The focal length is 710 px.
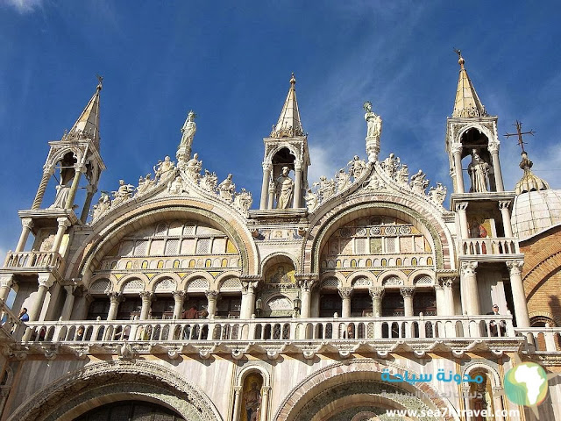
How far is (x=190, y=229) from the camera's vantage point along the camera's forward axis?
75.8ft

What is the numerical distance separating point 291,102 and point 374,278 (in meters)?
7.69

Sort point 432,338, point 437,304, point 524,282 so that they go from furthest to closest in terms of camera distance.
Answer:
point 524,282
point 437,304
point 432,338

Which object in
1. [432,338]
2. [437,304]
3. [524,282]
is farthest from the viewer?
[524,282]

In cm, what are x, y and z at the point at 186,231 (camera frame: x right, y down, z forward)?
(-306, 70, 2308)

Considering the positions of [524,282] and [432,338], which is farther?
[524,282]

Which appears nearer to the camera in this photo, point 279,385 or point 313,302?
point 279,385

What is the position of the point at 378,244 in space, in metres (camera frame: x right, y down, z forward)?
(3.00, 1.03, 21.78)

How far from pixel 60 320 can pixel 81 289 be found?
2790 mm

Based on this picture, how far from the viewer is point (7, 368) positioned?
18.4 m

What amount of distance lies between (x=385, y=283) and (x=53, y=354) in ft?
30.9

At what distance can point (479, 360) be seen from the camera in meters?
16.5

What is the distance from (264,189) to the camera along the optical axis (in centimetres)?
2284

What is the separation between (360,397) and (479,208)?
7233 millimetres

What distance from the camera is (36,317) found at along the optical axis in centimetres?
2059

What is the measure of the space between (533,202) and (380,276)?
1871 cm

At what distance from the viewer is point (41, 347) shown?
18359mm

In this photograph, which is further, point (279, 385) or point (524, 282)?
point (524, 282)

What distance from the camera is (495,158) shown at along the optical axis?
21656 millimetres

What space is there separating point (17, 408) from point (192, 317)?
17.1ft

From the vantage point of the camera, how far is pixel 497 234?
21141 millimetres

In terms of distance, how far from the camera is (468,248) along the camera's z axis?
19.6 meters

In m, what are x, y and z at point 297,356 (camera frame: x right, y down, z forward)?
(0.42, 3.55, 17.27)
